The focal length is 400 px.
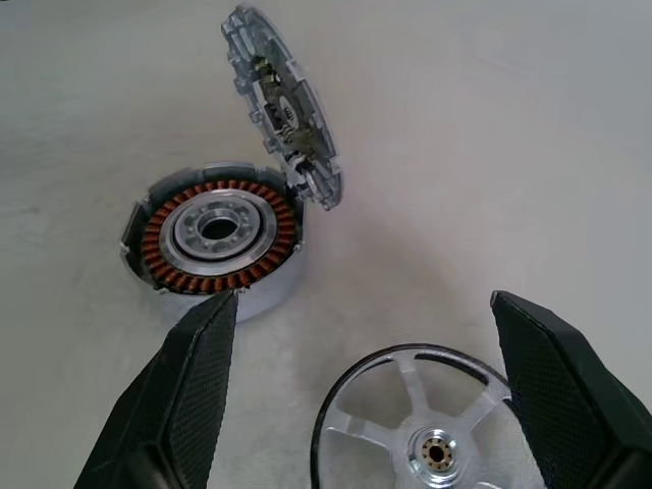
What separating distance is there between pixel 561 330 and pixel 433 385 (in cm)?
10.1

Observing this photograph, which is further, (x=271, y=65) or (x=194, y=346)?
(x=271, y=65)

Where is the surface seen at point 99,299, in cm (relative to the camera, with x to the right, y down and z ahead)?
(-11.4, 2.9, 20.3)

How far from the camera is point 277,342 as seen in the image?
18.9 centimetres

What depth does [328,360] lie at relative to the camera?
18.2 centimetres

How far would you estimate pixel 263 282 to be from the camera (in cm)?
17.7

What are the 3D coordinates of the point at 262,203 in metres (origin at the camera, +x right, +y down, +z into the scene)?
(-0.032, -0.020, 0.215)

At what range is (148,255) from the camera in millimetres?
195

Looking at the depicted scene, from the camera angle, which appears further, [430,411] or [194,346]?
[430,411]

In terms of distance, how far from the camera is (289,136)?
193mm

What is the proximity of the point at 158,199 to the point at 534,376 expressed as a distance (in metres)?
0.20

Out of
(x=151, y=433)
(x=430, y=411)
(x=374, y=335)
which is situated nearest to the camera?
(x=151, y=433)

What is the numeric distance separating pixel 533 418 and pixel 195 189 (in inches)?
7.76

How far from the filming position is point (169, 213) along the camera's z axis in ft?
0.70

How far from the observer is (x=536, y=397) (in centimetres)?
8.2

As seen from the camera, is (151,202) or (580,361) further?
(151,202)

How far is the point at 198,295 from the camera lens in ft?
0.57

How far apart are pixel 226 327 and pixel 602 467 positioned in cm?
7.5

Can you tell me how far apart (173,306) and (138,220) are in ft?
0.18

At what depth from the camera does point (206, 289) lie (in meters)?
0.18

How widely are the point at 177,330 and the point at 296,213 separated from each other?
0.14m

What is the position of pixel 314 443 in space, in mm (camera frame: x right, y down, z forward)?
(-3, 70, 139)

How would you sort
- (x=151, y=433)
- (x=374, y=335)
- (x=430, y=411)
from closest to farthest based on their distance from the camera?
(x=151, y=433)
(x=430, y=411)
(x=374, y=335)
